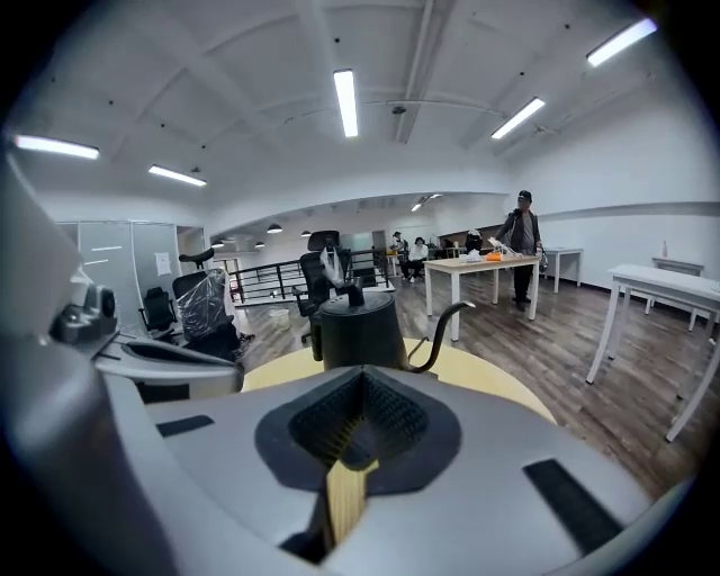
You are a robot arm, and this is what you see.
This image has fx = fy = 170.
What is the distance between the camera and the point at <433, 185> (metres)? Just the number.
3.20

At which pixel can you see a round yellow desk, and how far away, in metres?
<494, 379>, 0.23 m

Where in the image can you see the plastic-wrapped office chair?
<205, 302>

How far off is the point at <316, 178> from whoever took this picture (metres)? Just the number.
3.28

